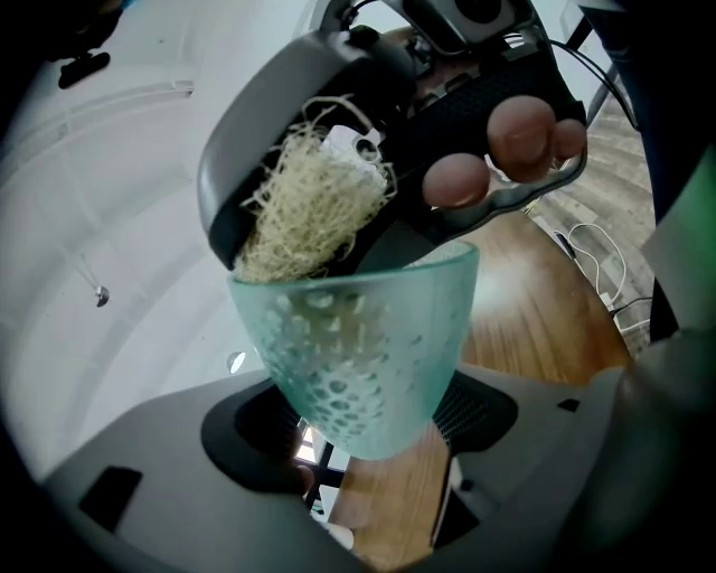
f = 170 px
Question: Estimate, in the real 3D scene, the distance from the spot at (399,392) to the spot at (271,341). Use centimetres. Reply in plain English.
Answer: The estimated distance from the spot at (271,341) to the spot at (399,392) is 4.1cm.

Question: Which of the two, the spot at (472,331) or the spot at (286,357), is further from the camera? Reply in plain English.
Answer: Checking the spot at (472,331) against the spot at (286,357), the farther from the camera turns out to be the spot at (472,331).

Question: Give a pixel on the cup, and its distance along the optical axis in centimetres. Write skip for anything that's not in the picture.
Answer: (358,347), 3.9cm

